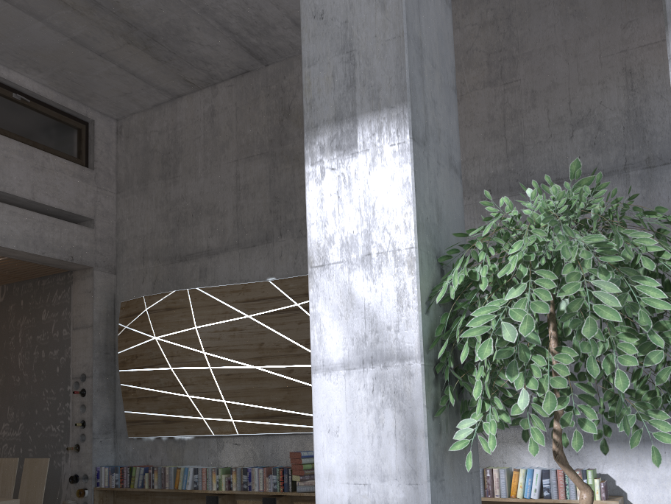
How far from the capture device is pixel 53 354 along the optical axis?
24.5 ft

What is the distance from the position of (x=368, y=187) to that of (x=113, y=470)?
587cm

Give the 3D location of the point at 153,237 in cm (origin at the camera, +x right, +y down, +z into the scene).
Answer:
(-207, -15, 747)

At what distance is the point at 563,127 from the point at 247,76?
3.43 m

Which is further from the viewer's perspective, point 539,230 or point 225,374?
point 225,374

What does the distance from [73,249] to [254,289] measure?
2224 millimetres

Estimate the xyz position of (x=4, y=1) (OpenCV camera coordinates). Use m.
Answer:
(-2.86, -2.13, 5.97)

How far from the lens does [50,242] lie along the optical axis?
6.97 metres

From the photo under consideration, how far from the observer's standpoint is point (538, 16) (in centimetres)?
569

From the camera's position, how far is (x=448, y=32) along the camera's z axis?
2647 millimetres

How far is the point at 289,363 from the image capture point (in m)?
6.13

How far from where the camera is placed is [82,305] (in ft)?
24.2

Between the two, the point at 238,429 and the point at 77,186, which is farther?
the point at 77,186

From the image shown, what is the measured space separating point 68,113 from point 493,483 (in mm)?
6109

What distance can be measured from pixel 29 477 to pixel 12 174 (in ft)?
9.95

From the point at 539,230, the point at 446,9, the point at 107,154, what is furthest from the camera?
the point at 107,154

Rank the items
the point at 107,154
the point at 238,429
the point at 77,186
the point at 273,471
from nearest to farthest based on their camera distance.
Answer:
1. the point at 273,471
2. the point at 238,429
3. the point at 77,186
4. the point at 107,154

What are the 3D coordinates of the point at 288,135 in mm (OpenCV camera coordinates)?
(-471, -1161, 6772)

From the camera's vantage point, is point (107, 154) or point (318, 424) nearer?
point (318, 424)

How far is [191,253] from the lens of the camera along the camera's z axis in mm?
7130

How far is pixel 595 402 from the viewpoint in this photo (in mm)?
1664

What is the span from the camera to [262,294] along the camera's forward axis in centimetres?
645

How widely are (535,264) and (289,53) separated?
5.46m
